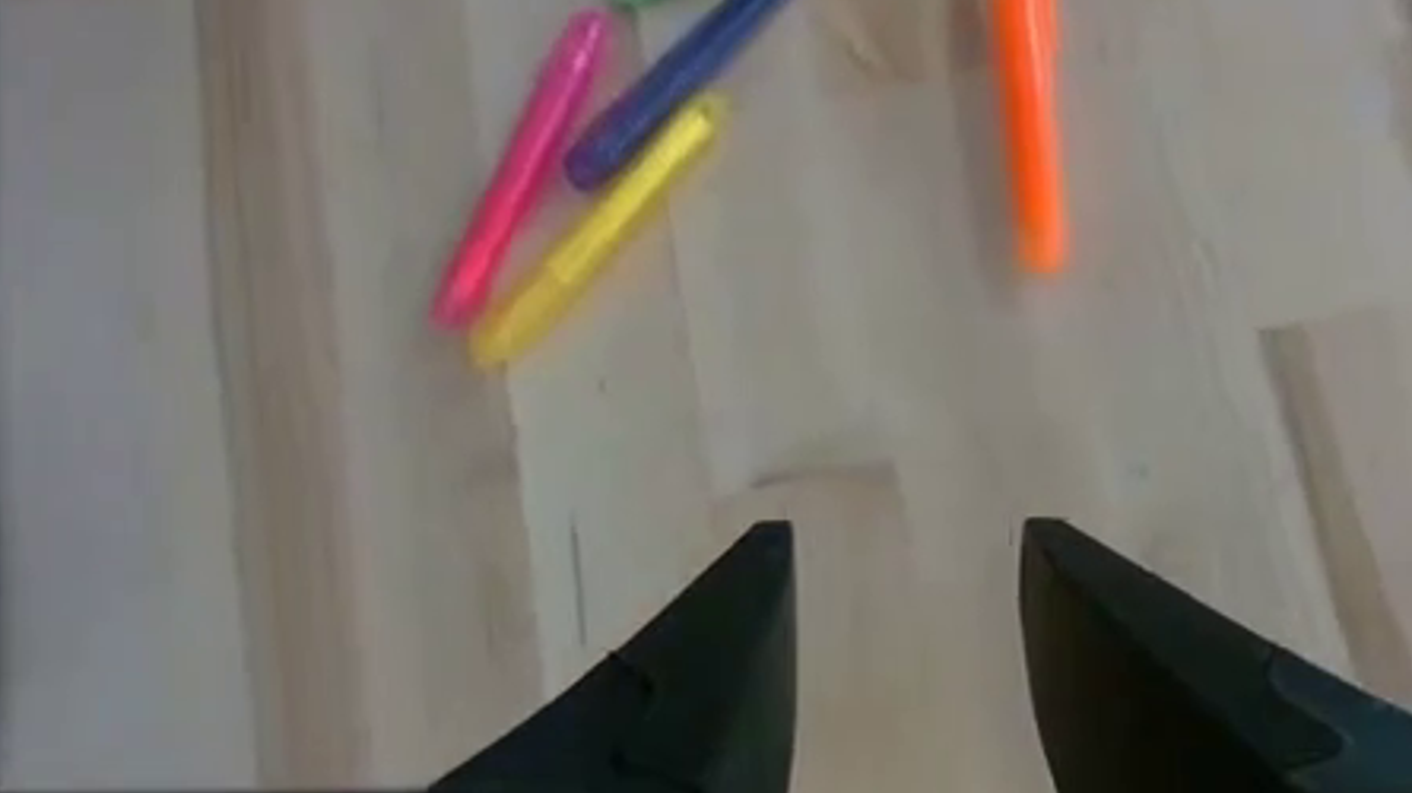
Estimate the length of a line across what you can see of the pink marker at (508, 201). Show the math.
Actual size ≈ 9.1 cm
Edges: (452, 324), (597, 10)
Size in pixels = √((597 - 452)² + (324 - 10)²) = 346 px
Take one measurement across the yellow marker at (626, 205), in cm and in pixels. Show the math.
Actual size ≈ 9.0 cm
Edges: (477, 363), (724, 103)
Size in pixels = √((724 - 477)² + (363 - 103)²) = 359 px
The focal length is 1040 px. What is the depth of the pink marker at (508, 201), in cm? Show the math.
Depth = focal length · actual size / size in pixels = 1040 · 9.1 / 346 = 27.4 cm
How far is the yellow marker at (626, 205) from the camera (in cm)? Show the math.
Depth = focal length · actual size / size in pixels = 1040 · 9.0 / 359 = 26.1 cm
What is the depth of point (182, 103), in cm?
28.4
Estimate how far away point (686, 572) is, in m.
0.242
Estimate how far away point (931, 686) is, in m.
0.231
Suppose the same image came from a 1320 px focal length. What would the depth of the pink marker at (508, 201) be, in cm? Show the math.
Depth = focal length · actual size / size in pixels = 1320 · 9.1 / 346 = 34.7 cm
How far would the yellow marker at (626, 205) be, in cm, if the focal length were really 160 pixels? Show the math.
Depth = focal length · actual size / size in pixels = 160 · 9.0 / 359 = 4.0 cm
